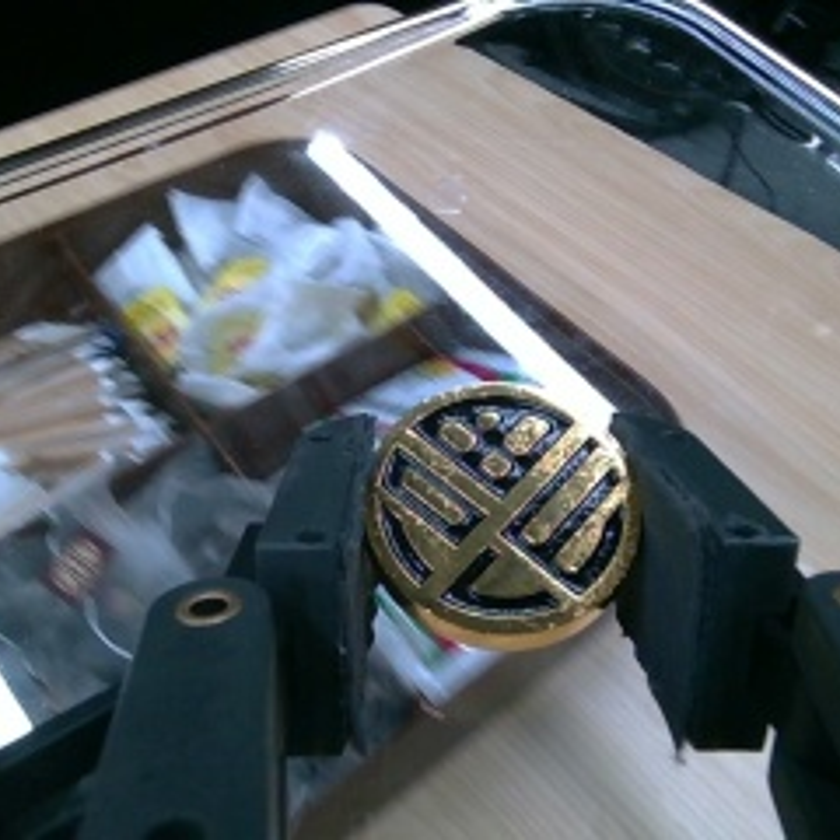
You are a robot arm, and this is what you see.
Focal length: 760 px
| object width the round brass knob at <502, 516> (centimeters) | 3.3 |
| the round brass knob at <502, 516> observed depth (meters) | 0.091 |
